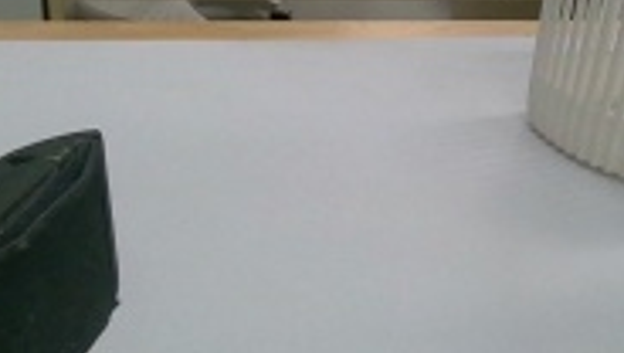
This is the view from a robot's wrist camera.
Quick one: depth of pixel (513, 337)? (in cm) It's 23.4 centimeters away.
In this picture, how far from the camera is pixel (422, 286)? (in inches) Roughly 10.0 inches from the viewpoint.
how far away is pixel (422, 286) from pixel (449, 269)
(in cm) Just about 1.6 centimeters.
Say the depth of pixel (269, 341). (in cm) Roughly 22.7 centimeters.
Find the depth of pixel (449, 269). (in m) About 0.263 meters.
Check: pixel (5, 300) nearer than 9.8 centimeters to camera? Yep.
